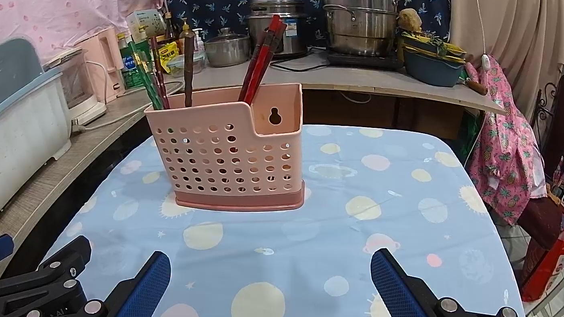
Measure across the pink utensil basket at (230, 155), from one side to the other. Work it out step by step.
True size ≈ 15.9 cm
Opposite edges: (222, 88), (229, 210)
Apparent size = √((229 − 222)² + (210 − 88)²) = 122 px
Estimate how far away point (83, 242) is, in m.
0.13
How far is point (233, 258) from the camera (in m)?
0.27
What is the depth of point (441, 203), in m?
0.29
